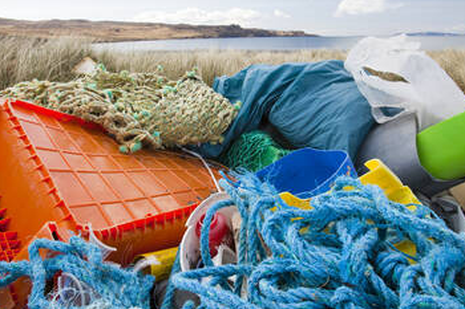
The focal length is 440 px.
please estimate depth for the green fishing net at (253, 151)
Give it in centimeters.
127.7 cm
please estimate depth for the spot at (433, 158)
Give it in centimeters.
115.6 cm
please estimate depth for the green plastic bottle
Give it in centimeters.
109.9 cm
please estimate depth for the spot at (274, 228)
Give it in centimeters.
70.7 cm
please estimate depth for the tangled nylon twine at (138, 106)
Give it in centimeters.
121.1 cm
please estimate depth for the spot at (279, 76)
Give it in centimeters.
142.5 cm
In this image, which is closer: the yellow plastic container at (388, 190) or the spot at (447, 265)?
the spot at (447, 265)
